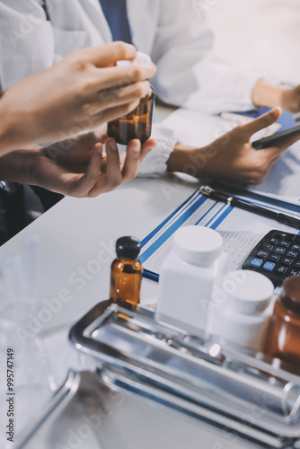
Depth to the white plastic container seen at (190, 277), please. [cm] Number only.
68.0
please estimate depth for the brown glass bottle seen at (127, 272)
[cm] Number only.
72.2
Is it the point at (88, 321) or the point at (131, 217) that's closer to the camera?
point at (88, 321)
How far does the point at (237, 230) lie from the point of view of this shot in cm? Number only.
90.3
Can you measure the point at (95, 247) to the white plastic container seen at (190, 277) in cm? Number only.
21.0
Is the point at (95, 247) at less than 50 cm from the camera? (yes/no)
No
